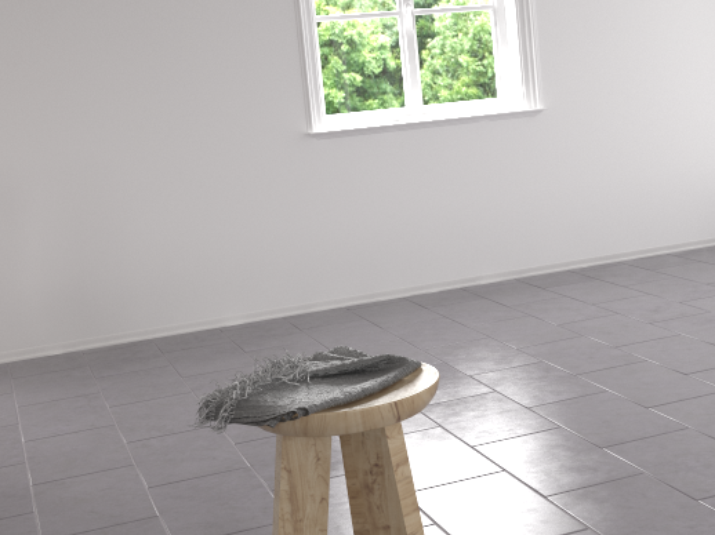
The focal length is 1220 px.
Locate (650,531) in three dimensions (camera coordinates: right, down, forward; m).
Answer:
(0.70, 0.63, 2.89)

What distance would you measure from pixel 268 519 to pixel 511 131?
332 cm

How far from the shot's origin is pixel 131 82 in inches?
220

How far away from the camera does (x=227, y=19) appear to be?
5.67m

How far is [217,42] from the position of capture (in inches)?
223

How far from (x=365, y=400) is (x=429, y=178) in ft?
11.7

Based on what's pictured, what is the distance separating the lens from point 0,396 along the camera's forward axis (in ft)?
16.3

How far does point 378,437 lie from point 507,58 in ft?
13.2

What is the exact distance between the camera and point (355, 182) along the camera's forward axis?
19.5 feet

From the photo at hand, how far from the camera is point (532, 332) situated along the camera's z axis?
5031 mm

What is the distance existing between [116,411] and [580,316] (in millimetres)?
1964

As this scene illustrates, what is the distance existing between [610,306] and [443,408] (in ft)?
5.03

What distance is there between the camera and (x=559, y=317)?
5252 mm

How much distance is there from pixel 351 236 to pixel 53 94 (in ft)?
4.95

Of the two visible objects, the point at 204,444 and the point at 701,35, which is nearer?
the point at 204,444

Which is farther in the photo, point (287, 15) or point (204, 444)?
point (287, 15)

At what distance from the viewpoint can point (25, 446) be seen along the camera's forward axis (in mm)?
4245

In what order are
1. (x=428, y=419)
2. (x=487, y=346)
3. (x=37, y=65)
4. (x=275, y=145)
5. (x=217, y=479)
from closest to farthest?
1. (x=217, y=479)
2. (x=428, y=419)
3. (x=487, y=346)
4. (x=37, y=65)
5. (x=275, y=145)

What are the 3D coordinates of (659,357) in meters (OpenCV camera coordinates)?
(1.10, 0.33, 4.42)

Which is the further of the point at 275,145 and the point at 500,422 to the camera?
the point at 275,145

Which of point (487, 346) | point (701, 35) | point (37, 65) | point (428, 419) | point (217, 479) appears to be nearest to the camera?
point (217, 479)

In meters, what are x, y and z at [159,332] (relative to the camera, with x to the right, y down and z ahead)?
(-0.90, 0.30, 5.76)

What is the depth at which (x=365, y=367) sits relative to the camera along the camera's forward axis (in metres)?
2.78
